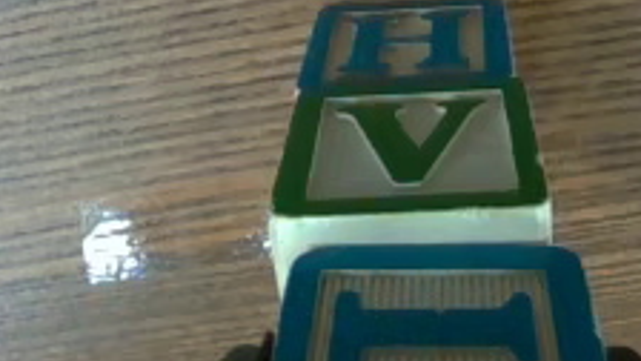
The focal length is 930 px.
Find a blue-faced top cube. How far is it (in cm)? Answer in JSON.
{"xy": [390, 47], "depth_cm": 13.4}
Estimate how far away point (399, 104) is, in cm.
11.6
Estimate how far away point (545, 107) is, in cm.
15.9
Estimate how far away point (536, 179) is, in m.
0.101
